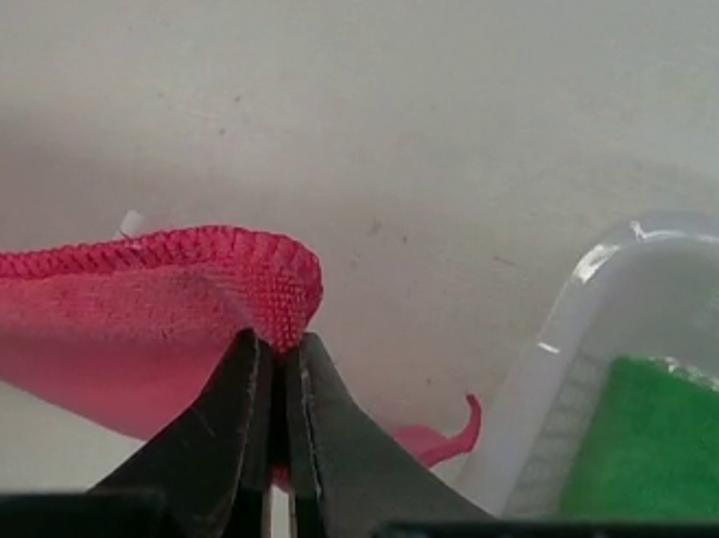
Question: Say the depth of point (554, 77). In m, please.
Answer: 0.412 m

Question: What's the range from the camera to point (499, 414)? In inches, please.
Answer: 12.0 in

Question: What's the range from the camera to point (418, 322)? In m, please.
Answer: 0.414 m

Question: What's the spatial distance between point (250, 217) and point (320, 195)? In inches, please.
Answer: 1.5 in

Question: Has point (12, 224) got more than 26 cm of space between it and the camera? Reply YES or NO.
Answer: YES

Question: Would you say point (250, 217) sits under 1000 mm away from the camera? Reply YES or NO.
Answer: YES

